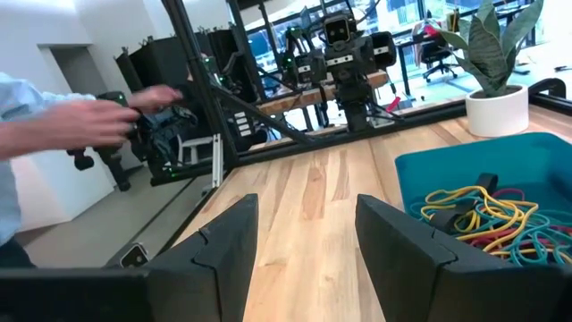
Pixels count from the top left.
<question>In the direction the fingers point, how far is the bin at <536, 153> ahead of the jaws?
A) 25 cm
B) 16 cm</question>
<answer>A</answer>
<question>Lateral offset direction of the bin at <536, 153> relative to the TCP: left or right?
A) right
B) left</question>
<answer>A</answer>
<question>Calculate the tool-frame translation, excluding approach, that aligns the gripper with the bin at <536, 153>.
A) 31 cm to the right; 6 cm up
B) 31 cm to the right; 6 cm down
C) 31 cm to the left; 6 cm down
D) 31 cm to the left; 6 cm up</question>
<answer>B</answer>
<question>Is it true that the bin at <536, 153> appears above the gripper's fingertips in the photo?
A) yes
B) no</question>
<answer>A</answer>
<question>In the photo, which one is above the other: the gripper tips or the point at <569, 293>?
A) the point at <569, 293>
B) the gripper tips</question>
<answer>B</answer>
